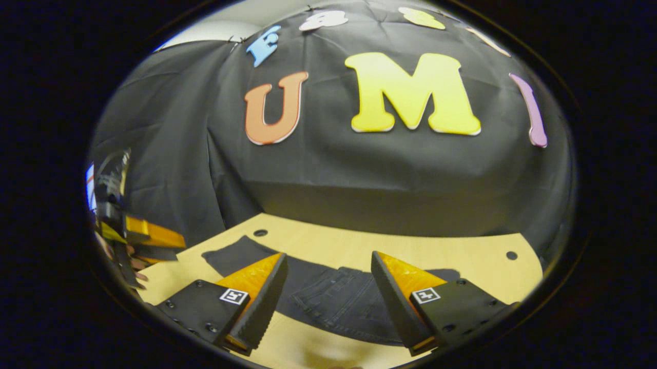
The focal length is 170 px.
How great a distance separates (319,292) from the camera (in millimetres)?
329

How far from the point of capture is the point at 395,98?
0.36m

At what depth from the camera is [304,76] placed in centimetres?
44.6

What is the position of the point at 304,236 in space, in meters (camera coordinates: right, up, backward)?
(-0.096, -0.207, -0.598)

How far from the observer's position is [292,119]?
0.50 metres

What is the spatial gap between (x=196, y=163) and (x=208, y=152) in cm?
10.8

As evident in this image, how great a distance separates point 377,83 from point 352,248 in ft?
1.97

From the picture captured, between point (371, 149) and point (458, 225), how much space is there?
400mm

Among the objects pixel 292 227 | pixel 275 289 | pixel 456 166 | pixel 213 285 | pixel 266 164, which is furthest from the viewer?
pixel 292 227

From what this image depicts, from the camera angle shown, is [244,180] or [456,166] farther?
[244,180]

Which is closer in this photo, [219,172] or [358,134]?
[358,134]

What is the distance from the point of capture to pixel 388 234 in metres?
0.56

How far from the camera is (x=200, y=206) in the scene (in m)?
0.62

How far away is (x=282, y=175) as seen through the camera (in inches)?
21.35

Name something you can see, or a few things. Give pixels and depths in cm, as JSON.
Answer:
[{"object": "jeans", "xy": [333, 300], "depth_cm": 30.1}]

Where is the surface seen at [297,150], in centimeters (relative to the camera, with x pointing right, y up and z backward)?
(-10.4, 14.0, -51.5)

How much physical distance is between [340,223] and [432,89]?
1.982 ft

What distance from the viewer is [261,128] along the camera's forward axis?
514mm
